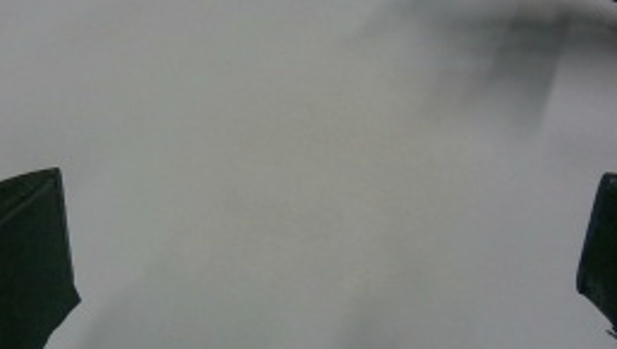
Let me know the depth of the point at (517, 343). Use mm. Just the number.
223

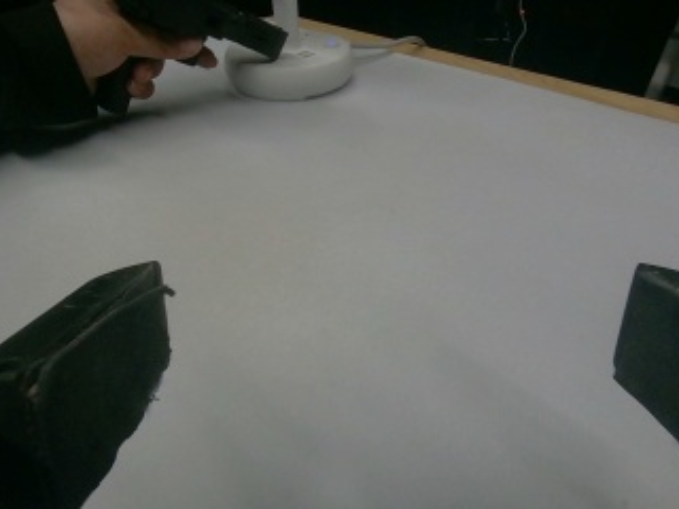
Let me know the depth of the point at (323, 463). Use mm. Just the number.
158

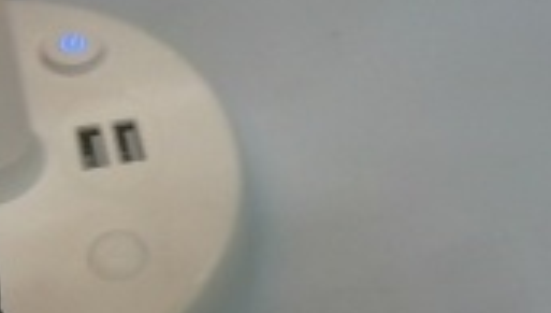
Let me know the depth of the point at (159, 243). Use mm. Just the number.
154

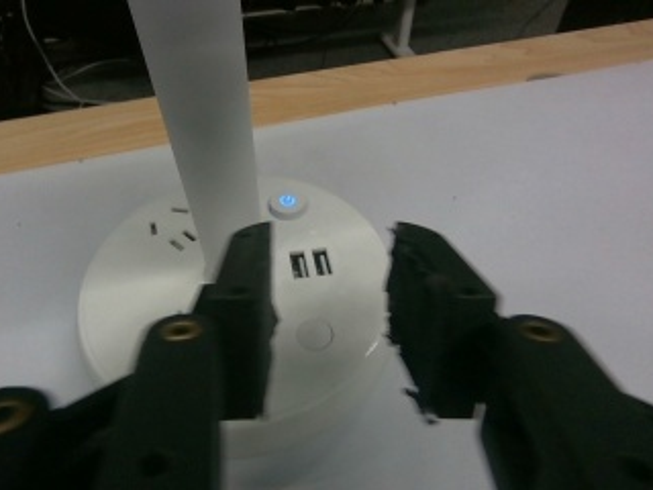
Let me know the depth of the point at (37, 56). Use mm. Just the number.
1390

